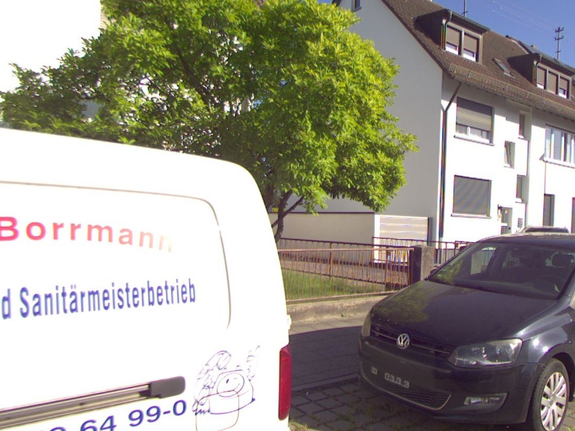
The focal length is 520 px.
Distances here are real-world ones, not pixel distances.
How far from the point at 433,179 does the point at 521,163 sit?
213 inches

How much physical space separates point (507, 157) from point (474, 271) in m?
17.7

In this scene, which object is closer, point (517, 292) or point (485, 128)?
point (517, 292)

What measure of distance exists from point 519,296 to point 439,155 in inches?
563

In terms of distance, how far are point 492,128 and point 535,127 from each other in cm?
289

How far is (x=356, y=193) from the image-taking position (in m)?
10.1

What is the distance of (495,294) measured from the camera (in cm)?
391

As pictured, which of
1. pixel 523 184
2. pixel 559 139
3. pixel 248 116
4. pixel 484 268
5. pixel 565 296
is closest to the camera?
pixel 565 296

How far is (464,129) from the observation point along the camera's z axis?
18500 millimetres

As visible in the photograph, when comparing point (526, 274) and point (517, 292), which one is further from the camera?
point (526, 274)

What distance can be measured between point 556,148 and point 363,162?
21.4m

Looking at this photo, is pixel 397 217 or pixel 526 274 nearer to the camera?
pixel 526 274

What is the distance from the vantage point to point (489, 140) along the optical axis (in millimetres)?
18895

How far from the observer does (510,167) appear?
20.0 meters

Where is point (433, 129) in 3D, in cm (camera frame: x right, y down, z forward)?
(514, -287, 1767)

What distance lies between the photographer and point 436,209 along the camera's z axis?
17476 millimetres

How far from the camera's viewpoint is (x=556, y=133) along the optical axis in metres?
22.0

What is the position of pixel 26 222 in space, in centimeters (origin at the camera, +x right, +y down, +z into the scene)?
(-81, 2, 171)

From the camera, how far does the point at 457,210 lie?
1815 centimetres

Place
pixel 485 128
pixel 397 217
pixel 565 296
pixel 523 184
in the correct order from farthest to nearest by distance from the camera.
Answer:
1. pixel 523 184
2. pixel 485 128
3. pixel 397 217
4. pixel 565 296

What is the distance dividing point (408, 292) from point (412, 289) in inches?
2.3

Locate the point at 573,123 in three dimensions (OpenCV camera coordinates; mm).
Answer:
(13171, -4081, 22687)

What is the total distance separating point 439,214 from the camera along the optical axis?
17.4 metres
